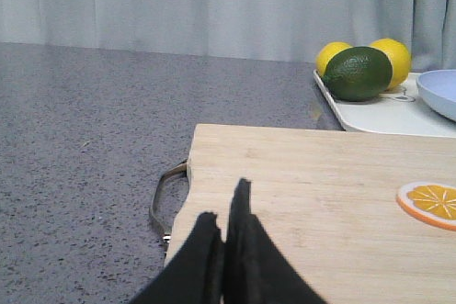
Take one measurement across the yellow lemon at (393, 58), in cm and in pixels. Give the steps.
Physical size ≈ 6.2 cm
Endpoints: (385, 38), (403, 80)
Size in the image = sqrt((403 - 385)^2 + (80 - 38)^2) = 46 px
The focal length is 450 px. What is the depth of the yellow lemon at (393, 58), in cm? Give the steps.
Distance from the camera = focal length * physical size / size in the image = 450 * 6.2 / 46 = 60.7 cm
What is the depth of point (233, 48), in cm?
75.8
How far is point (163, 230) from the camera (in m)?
0.27
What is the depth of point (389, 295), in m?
0.21
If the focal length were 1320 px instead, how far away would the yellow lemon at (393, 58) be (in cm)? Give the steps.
Distance from the camera = focal length * physical size / size in the image = 1320 * 6.2 / 46 = 177.9 cm
